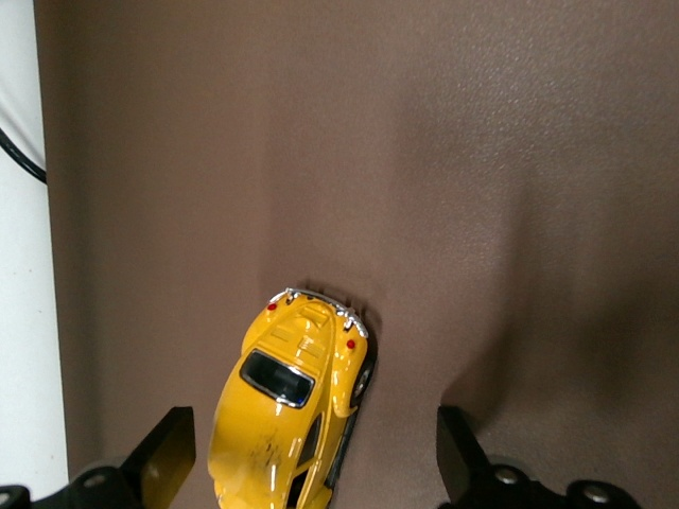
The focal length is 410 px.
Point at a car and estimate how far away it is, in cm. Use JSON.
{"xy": [292, 407], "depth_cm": 13.0}
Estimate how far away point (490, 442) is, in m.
0.139
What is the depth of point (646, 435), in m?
0.118
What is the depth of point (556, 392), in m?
0.127
